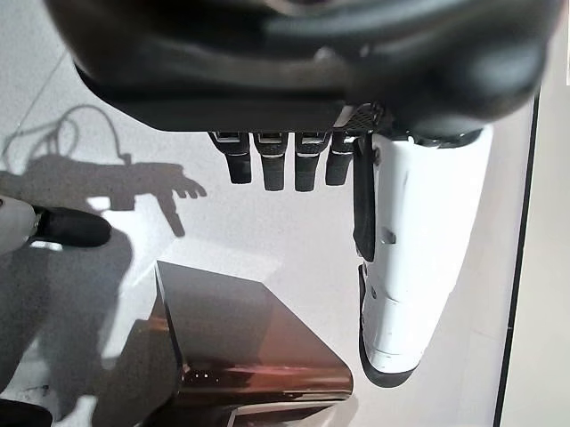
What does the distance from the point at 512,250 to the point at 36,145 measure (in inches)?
81.19

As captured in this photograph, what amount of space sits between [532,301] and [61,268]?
6.729ft

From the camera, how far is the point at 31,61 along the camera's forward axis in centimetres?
54.9

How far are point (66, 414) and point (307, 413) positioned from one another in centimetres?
51.7

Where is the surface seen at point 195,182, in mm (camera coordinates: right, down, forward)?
(-229, -70, 712)

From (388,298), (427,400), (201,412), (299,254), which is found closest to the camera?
(388,298)

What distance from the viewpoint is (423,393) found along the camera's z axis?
1209mm

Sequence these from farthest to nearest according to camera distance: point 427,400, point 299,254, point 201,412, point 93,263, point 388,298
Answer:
1. point 427,400
2. point 299,254
3. point 93,263
4. point 201,412
5. point 388,298

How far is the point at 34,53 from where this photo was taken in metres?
0.551

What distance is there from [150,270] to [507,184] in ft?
5.881

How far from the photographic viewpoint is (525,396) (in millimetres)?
1475

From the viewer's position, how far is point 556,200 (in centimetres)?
157.4

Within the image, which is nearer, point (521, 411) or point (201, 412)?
point (201, 412)

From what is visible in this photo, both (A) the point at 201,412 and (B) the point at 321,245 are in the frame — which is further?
(B) the point at 321,245

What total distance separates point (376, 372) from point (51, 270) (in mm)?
686

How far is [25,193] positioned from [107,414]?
1.617ft

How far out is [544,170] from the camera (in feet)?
5.427

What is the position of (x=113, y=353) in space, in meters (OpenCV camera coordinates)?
(-0.382, 0.310, 0.640)

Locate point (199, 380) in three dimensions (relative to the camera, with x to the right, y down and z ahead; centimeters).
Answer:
(-10.6, 20.1, 34.9)

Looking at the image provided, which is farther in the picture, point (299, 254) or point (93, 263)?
point (299, 254)

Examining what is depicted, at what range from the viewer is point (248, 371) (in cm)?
38.8

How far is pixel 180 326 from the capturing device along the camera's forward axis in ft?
1.381

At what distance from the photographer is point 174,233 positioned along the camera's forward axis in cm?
69.1
